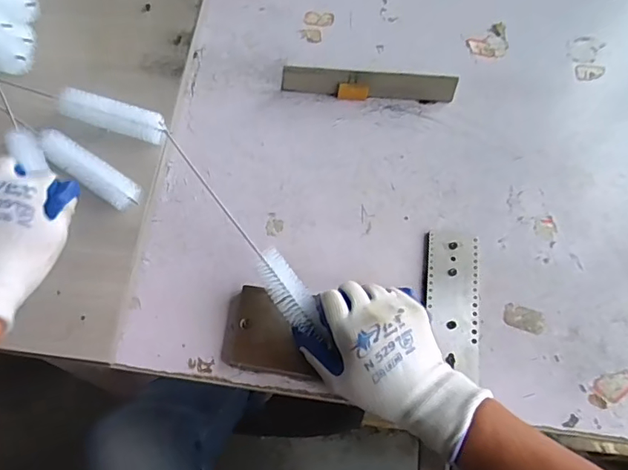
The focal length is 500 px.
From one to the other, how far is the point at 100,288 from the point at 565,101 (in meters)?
0.567

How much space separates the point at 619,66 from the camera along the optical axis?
658mm

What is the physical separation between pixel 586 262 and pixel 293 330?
1.007 feet

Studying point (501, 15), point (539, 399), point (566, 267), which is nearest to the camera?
point (539, 399)

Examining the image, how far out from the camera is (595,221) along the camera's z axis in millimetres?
555

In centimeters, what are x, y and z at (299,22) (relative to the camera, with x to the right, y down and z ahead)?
(-2.2, -27.9, 67.4)

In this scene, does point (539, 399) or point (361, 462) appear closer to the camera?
point (539, 399)

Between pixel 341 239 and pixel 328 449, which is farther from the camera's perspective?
pixel 328 449

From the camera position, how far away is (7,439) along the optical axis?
0.977m

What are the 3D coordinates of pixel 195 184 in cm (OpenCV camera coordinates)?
(-13.3, -5.6, 55.1)

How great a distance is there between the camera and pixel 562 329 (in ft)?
1.637

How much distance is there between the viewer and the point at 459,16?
2.244 ft

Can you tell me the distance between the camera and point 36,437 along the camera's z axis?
1.001 meters

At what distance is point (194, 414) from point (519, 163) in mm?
478

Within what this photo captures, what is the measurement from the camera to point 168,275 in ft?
1.648

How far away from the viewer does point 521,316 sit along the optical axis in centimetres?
50.0

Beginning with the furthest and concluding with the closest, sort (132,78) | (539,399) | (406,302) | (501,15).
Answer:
(501,15) > (132,78) > (539,399) > (406,302)

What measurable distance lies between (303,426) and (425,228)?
71.8 cm

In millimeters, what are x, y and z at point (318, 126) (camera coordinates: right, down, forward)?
(4, -127, 596)

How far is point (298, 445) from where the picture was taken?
3.554 ft

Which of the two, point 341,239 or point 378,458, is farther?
point 378,458

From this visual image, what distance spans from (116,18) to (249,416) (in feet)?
2.753

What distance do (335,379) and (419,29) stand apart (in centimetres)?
47.9
